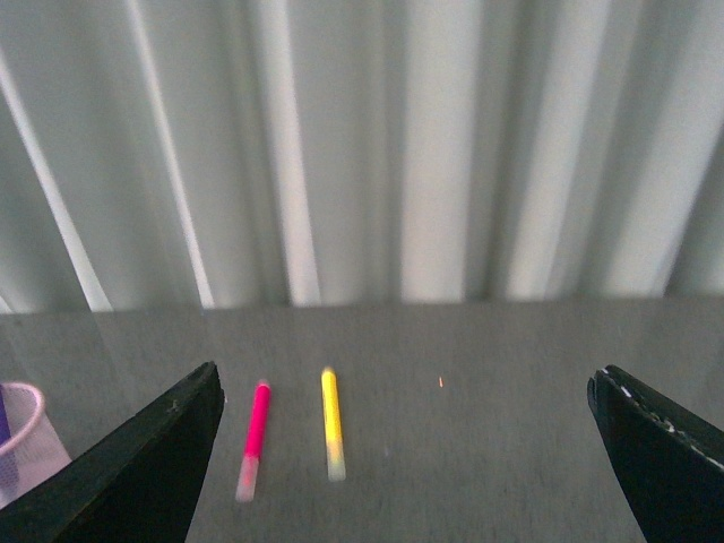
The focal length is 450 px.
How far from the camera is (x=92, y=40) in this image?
0.500 m

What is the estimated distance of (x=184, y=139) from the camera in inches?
20.68

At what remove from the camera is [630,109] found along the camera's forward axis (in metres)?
0.559

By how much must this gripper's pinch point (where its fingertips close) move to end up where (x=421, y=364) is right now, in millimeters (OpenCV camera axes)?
(62, 82, 434)

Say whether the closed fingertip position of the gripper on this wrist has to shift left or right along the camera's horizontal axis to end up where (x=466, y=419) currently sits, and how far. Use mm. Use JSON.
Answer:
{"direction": "right", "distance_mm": 99}

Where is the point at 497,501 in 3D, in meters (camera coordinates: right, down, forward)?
(0.115, 0.192, 0.382)

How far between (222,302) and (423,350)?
30.0cm

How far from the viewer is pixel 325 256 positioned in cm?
61.4

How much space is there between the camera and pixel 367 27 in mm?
498

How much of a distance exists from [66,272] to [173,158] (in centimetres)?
29.7

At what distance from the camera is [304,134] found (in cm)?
51.8

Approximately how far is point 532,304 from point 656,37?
35.3 cm

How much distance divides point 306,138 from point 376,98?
102 mm

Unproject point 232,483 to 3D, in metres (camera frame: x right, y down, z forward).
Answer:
(-0.117, 0.186, 0.403)

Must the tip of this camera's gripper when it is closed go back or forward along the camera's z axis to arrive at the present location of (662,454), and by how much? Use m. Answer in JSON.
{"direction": "back", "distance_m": 0.022}

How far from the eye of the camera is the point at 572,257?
653 mm

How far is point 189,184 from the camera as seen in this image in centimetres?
55.1

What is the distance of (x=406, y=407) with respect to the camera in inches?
18.73

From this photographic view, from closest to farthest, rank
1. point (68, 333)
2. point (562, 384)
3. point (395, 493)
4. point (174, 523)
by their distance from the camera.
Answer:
1. point (174, 523)
2. point (395, 493)
3. point (562, 384)
4. point (68, 333)

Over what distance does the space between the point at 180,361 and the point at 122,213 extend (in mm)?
219

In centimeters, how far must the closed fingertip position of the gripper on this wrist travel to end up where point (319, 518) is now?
32.9

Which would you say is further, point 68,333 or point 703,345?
point 68,333

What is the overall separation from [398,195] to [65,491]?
56.5 centimetres

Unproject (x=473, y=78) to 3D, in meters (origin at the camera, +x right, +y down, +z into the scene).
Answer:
(0.121, -0.216, 0.488)

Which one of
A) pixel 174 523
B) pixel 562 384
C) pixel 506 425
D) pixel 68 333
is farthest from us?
pixel 68 333

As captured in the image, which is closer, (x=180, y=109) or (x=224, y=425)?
(x=224, y=425)

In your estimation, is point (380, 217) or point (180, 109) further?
point (380, 217)
